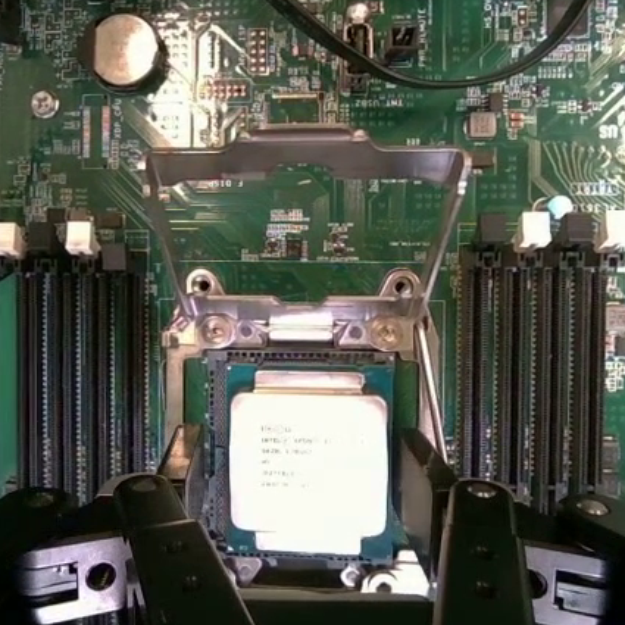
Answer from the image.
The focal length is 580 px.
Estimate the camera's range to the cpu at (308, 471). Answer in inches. 6 in
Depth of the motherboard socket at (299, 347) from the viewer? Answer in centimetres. 16 cm
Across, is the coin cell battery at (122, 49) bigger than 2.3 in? no
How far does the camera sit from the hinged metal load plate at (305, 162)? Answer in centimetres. 10 cm
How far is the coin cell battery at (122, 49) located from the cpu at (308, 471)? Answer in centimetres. 13 cm
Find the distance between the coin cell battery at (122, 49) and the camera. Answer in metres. 0.16 m
